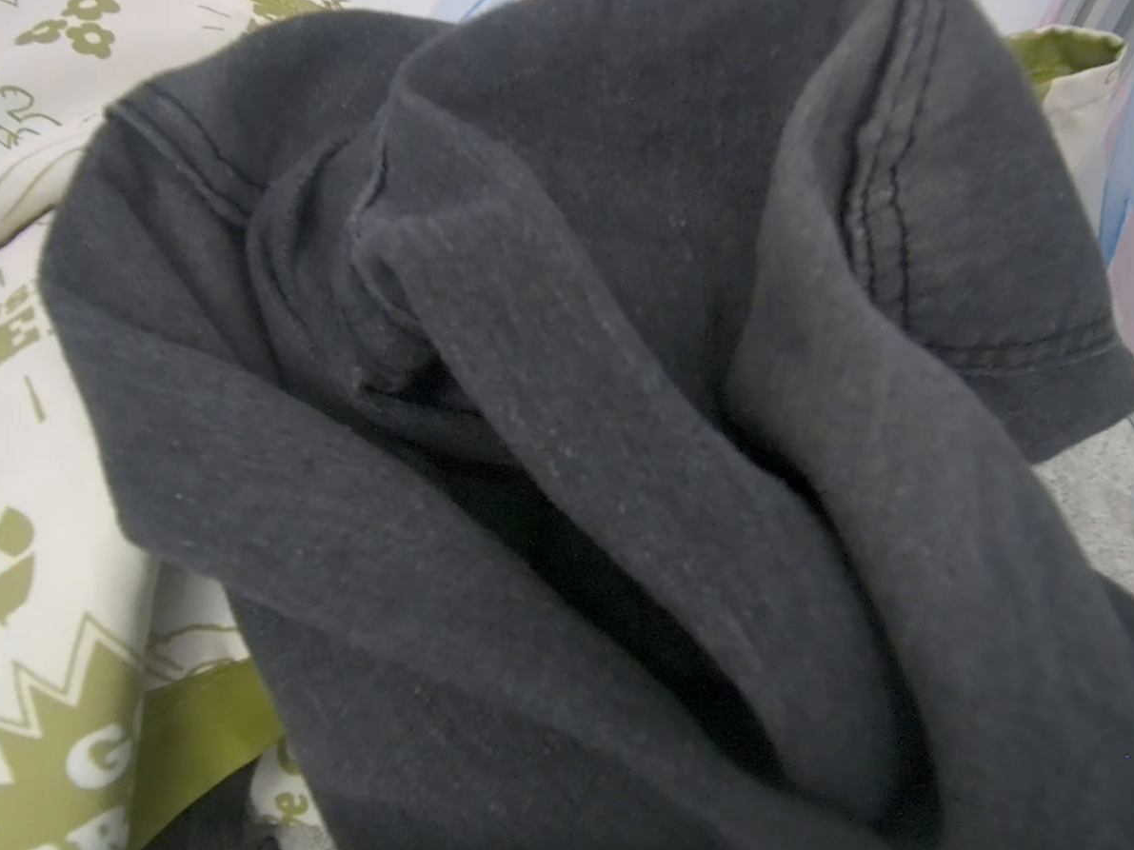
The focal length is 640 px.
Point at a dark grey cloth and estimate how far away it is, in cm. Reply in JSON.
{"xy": [589, 339], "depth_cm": 8.2}
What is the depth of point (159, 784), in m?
0.134
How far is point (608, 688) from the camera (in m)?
0.086
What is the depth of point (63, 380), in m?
0.125
